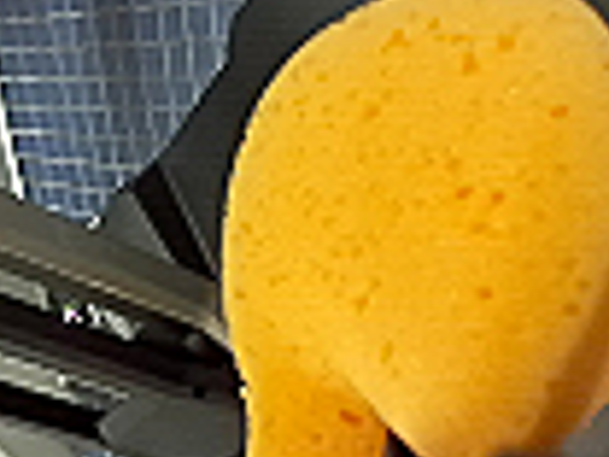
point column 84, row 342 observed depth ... 281 millimetres
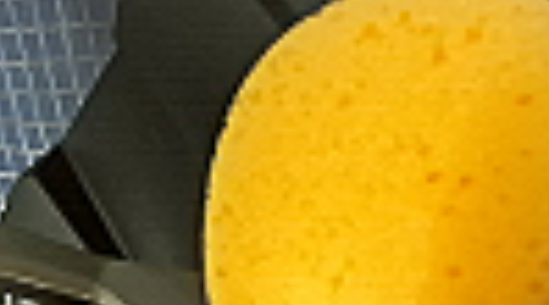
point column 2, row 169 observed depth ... 1007 millimetres
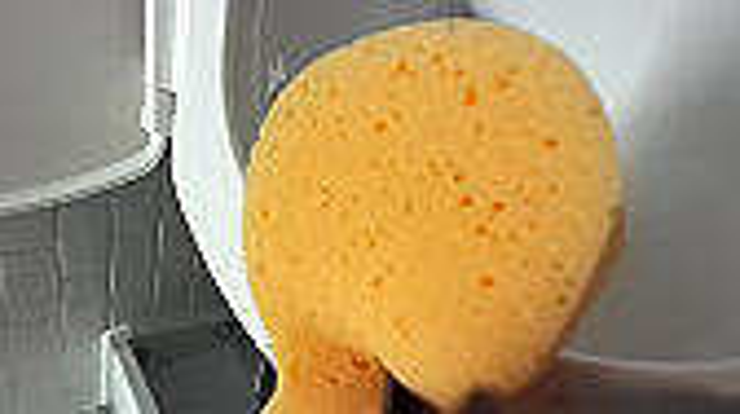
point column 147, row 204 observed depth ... 710 millimetres
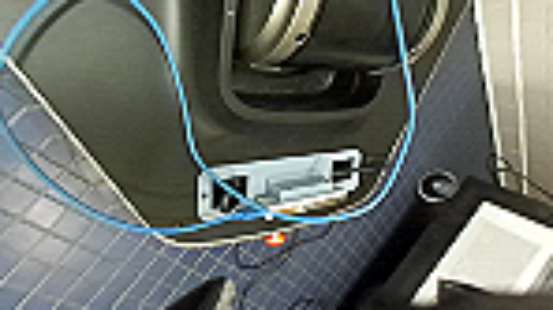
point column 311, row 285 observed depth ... 1079 millimetres
